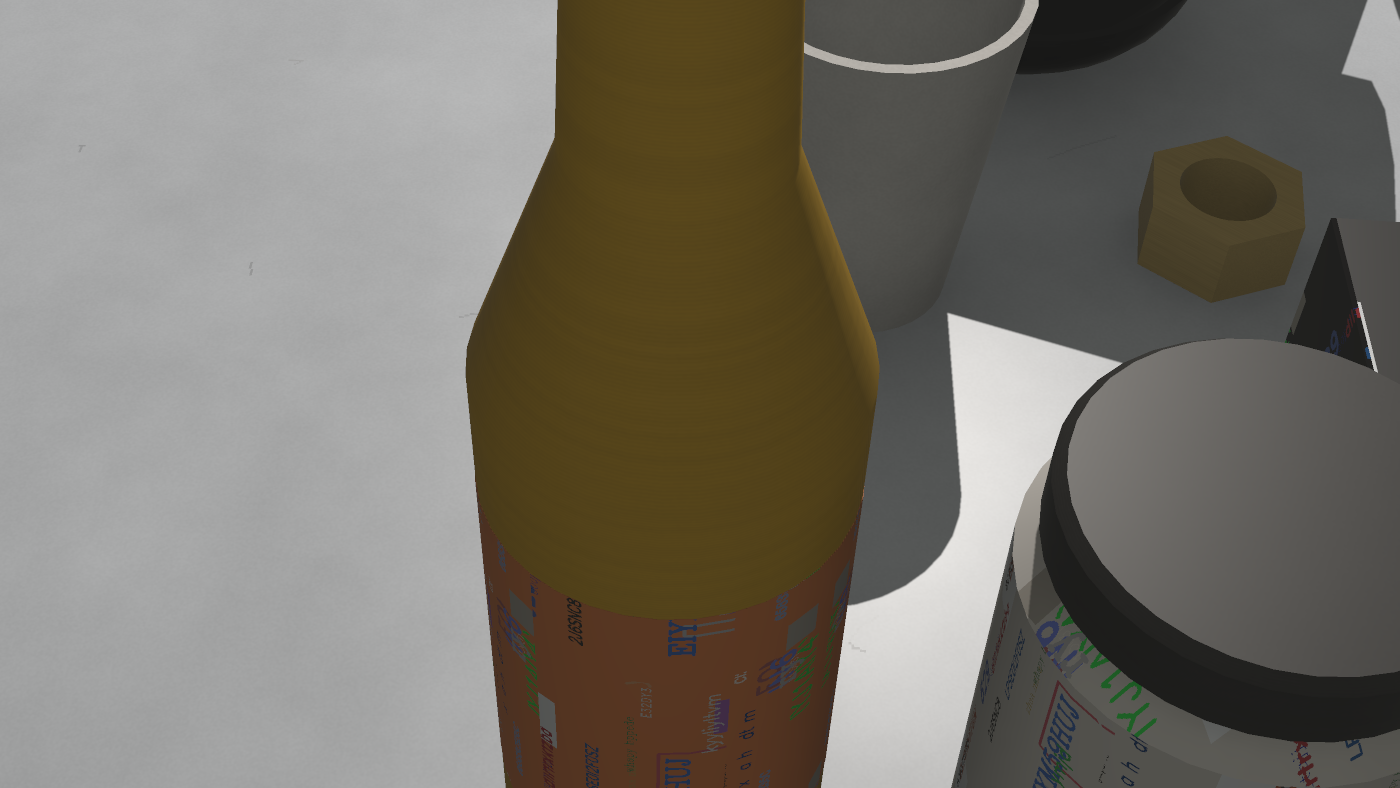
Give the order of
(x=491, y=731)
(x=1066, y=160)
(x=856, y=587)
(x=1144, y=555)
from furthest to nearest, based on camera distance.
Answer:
(x=1066, y=160) → (x=856, y=587) → (x=491, y=731) → (x=1144, y=555)

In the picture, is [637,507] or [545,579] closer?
[637,507]

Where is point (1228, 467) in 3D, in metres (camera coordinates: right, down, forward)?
(0.078, 0.011, 0.271)

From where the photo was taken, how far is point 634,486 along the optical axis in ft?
0.80

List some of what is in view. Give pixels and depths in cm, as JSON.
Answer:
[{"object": "cup", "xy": [904, 132], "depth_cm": 40.8}]

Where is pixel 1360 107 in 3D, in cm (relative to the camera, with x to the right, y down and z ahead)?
(19.2, -8.3, 53.4)

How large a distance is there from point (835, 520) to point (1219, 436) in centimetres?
6.0

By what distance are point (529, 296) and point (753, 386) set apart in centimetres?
3.2

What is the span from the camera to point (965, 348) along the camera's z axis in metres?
0.46

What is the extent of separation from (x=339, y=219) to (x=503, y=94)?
68 millimetres

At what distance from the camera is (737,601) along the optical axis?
0.26 m

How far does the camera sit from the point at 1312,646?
0.25m

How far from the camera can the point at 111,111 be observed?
1.699 ft

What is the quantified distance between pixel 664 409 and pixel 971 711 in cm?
11.3

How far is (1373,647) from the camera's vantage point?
0.819 feet

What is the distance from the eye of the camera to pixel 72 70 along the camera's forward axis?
1.739 ft

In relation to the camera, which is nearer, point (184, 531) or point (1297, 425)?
point (1297, 425)

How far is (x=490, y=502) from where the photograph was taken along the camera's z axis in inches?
10.54
